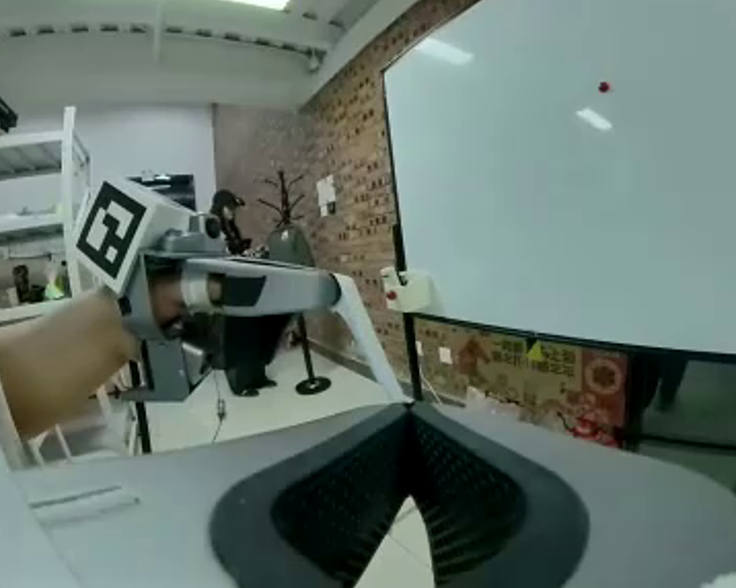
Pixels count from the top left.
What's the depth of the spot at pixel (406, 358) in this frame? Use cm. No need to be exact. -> Roughly 200 cm.
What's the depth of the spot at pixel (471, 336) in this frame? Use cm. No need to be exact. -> Roughly 106 cm.
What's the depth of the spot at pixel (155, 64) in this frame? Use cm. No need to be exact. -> Roughly 170 cm.
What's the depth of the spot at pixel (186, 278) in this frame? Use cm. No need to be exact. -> Roughly 21 cm.
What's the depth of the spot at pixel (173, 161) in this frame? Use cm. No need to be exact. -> Roughly 429 cm.
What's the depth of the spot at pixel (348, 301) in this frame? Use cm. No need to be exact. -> Roughly 23 cm.
